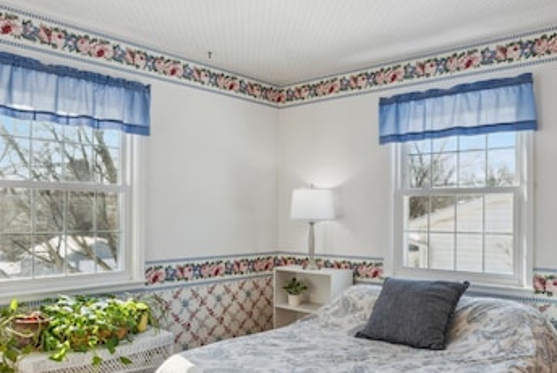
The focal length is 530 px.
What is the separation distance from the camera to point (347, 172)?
4.57 meters

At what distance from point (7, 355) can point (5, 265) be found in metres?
0.63

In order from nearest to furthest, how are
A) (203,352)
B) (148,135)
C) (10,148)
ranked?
(203,352), (10,148), (148,135)

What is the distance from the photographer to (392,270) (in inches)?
166

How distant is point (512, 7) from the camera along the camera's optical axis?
3254 millimetres

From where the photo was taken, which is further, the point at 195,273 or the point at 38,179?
the point at 195,273

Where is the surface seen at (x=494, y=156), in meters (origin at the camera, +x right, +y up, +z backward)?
(1.55, 0.21, -3.82)

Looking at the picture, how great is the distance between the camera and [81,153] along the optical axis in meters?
3.75

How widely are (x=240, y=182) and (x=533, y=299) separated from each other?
2509mm

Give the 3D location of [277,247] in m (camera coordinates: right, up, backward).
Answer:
(-0.01, -0.58, -5.03)

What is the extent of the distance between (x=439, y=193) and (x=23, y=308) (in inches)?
118

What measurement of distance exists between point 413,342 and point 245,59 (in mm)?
2542

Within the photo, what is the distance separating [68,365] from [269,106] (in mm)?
2953

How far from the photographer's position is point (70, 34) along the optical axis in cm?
368

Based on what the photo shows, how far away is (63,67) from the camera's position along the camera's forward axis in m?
3.56

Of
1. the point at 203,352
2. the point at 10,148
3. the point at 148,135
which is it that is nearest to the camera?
the point at 203,352

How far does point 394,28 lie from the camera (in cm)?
363

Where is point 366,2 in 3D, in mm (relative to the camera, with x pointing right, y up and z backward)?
(520, 1071, -3211)

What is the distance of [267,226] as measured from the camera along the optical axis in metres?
4.95

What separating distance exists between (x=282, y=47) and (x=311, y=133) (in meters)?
1.01

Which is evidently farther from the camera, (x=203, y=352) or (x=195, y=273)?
(x=195, y=273)

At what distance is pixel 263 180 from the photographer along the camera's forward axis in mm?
4943

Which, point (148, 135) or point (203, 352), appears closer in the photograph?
point (203, 352)
